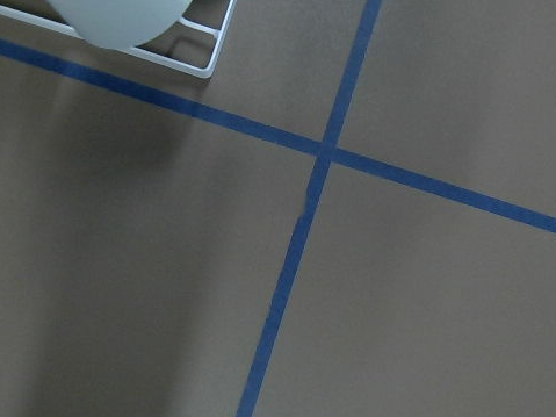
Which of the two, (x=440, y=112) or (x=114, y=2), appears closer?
(x=114, y=2)

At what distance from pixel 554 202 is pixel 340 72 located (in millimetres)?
166

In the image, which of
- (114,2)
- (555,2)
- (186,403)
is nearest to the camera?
(114,2)

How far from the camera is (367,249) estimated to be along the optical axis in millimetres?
345

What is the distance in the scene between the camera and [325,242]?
13.55 inches

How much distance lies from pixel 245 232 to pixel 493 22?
218 mm

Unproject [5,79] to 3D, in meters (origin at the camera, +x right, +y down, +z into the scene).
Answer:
(-0.171, -0.081, 0.342)

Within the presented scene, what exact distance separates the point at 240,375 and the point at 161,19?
21.4 centimetres

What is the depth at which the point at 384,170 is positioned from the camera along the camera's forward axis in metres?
0.349

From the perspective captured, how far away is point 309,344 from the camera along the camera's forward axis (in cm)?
34.0

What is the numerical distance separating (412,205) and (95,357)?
222mm

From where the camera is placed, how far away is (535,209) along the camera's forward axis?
351 mm

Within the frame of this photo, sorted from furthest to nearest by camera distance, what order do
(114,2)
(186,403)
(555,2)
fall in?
1. (555,2)
2. (186,403)
3. (114,2)

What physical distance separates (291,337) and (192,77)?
0.583 ft

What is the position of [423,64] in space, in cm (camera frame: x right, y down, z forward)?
(9.6, -9.6, 35.4)

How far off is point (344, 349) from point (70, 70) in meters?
0.248

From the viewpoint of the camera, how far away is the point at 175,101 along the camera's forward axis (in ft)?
1.134

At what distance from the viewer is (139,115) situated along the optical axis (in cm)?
34.4

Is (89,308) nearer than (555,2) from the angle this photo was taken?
Yes

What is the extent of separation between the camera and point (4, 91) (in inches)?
13.44

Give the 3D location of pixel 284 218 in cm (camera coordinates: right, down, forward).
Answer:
(0.5, 0.7, 34.4)

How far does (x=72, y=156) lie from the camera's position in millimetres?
341
